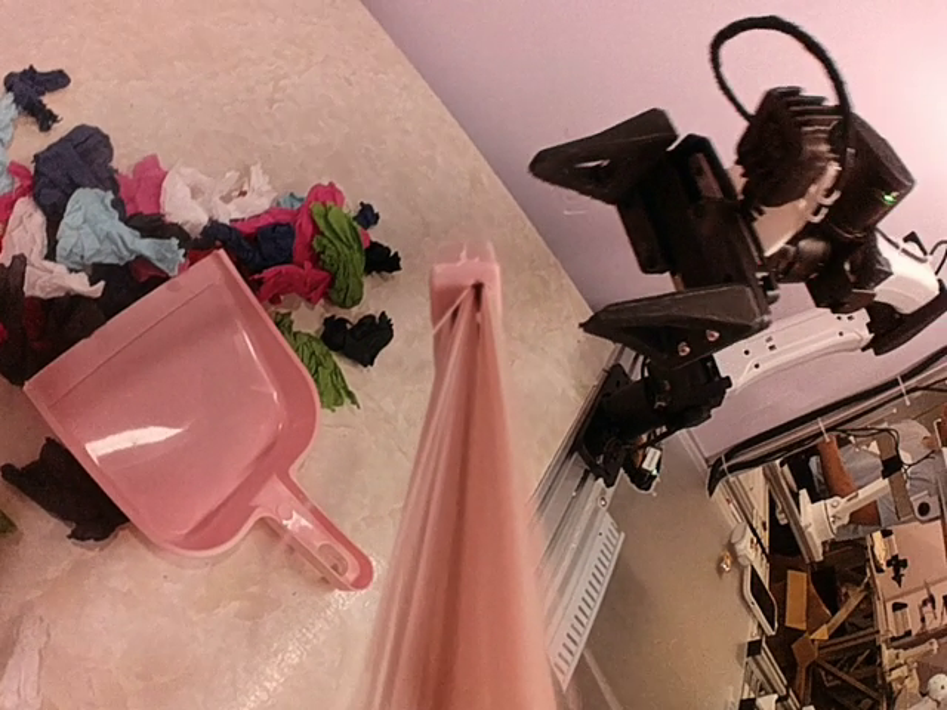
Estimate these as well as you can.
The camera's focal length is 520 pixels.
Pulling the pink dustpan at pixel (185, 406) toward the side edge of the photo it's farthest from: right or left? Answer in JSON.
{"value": "right"}

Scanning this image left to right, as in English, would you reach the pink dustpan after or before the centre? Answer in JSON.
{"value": "before"}

